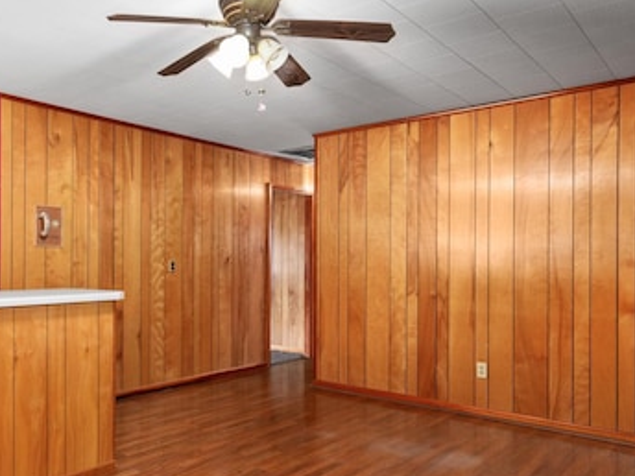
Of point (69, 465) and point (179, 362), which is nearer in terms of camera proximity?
point (69, 465)

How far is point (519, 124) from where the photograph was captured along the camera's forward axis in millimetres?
4535

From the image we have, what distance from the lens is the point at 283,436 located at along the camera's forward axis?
12.4 feet

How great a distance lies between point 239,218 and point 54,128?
7.52 feet

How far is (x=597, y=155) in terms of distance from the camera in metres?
4.25

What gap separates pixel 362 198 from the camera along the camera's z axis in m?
5.22

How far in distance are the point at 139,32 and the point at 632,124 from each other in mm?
3315

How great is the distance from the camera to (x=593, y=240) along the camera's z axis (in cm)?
425

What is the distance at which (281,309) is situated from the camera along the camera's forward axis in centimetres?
741

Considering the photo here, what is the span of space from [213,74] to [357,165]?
202cm

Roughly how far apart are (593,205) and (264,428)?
9.22 feet

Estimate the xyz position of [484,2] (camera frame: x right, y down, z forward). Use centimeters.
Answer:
(76, -110, 281)

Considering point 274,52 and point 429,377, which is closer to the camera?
point 274,52

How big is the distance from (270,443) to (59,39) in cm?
281

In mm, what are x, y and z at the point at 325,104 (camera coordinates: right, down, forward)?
(35, -1036, 4388)

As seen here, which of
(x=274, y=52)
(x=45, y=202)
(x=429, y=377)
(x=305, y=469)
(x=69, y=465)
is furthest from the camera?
(x=429, y=377)

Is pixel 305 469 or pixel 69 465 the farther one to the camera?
pixel 305 469

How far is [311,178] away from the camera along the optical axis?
7255mm

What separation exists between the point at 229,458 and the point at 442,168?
2.92 meters

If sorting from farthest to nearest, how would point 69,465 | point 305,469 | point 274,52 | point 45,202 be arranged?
point 45,202 > point 305,469 > point 69,465 > point 274,52

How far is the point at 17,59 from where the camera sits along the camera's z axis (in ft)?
10.3

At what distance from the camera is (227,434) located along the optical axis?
3746 millimetres

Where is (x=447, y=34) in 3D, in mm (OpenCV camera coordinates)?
(667, -1089, 3154)
